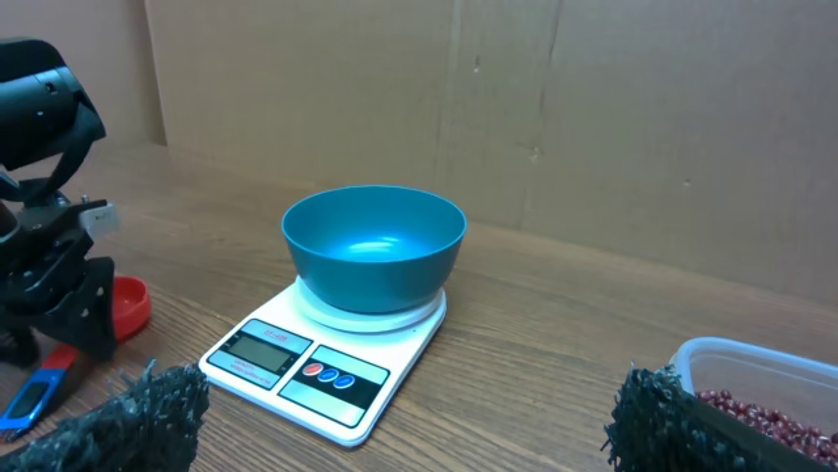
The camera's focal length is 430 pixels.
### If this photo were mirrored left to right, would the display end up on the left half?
no

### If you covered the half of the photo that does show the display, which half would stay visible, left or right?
right

